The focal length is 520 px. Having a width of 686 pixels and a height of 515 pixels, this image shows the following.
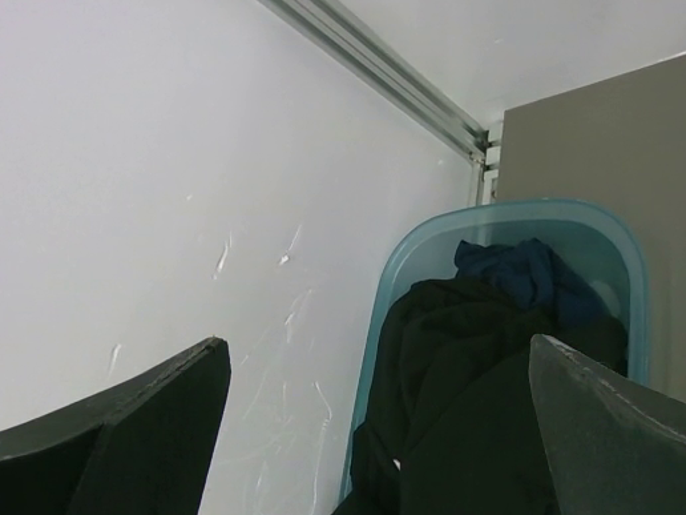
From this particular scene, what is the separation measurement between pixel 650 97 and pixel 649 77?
21 mm

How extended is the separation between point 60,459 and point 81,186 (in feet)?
1.020

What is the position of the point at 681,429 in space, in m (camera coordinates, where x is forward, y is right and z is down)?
(0.075, 0.052, 0.026)

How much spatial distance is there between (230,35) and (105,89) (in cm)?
11.7

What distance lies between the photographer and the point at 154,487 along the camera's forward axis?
101 millimetres

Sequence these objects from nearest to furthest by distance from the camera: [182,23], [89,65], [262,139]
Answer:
1. [89,65]
2. [182,23]
3. [262,139]

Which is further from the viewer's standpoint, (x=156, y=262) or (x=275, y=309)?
(x=275, y=309)

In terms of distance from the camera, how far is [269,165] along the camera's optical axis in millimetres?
443

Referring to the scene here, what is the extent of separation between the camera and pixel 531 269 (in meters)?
0.436

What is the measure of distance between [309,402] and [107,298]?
19.2cm

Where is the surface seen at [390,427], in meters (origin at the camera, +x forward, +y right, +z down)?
(0.425, 0.039, 0.142)

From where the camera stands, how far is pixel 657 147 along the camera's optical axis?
17.10 inches

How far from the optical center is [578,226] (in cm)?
39.1

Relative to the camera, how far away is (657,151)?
433 mm

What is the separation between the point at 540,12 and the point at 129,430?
46.8cm

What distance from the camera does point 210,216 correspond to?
0.405m

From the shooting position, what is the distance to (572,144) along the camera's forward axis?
0.499 metres

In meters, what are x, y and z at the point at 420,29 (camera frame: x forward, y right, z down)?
(0.487, 0.073, -0.211)

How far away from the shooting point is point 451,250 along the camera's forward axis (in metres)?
0.493

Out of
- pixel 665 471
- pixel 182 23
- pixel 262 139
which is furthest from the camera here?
pixel 262 139

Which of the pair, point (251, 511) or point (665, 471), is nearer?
point (665, 471)

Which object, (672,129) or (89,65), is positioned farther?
(672,129)

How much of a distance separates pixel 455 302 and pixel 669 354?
0.555 feet
